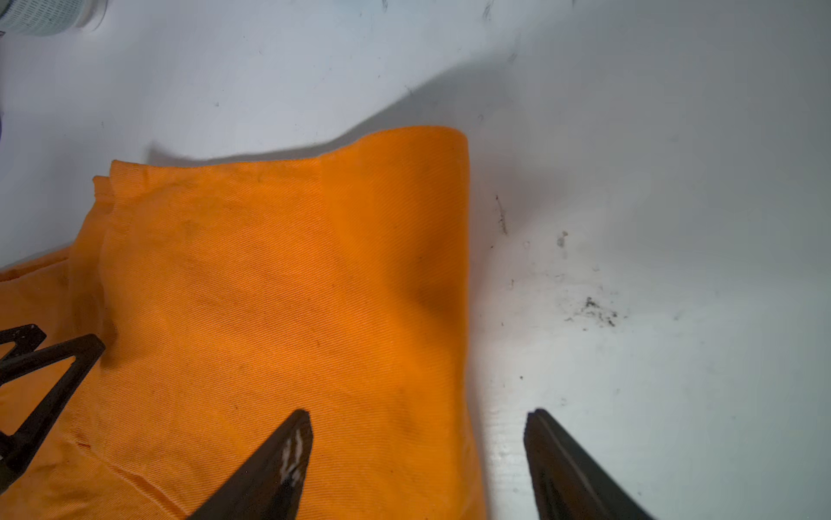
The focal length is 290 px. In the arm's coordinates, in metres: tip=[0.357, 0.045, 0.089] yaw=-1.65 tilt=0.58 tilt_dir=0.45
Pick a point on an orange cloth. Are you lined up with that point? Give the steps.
Orange cloth: pixel (292, 270)
Going straight down, the gripper lands at: (460, 354)
Offset right in the image ≈ -0.107 m
Offset up in the image ≈ 0.045 m
Image right, in the arm's axes = (cos(yaw), sin(yaw)) = (cos(-1.65), sin(-1.65)) = (-0.079, -0.997)
Image up, in the arm's axes = (-sin(yaw), cos(yaw)) = (0.997, -0.079)
Move = offset right × image right + offset up × image up = -0.107 × (-0.079, -0.997) + 0.045 × (0.997, -0.079) = (0.053, 0.103) m
New position = tip + move = (0.357, 0.045) + (0.053, 0.103) = (0.410, 0.148) m
Distance to move = √(0.053² + 0.103²) = 0.116 m
Lined up (within 0.02 m)? 0.116 ≥ 0.02, so no
